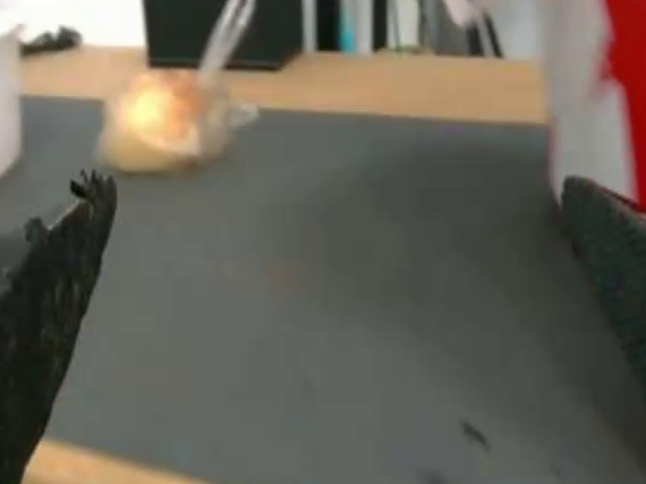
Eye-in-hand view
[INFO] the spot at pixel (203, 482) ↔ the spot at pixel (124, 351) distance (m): 0.093
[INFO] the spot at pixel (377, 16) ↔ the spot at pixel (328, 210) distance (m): 1.100
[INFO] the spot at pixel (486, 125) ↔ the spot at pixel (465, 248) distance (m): 0.213
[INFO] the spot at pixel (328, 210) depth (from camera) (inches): 16.3
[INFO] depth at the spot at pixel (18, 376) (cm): 8.5
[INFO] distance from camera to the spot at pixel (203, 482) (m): 0.234
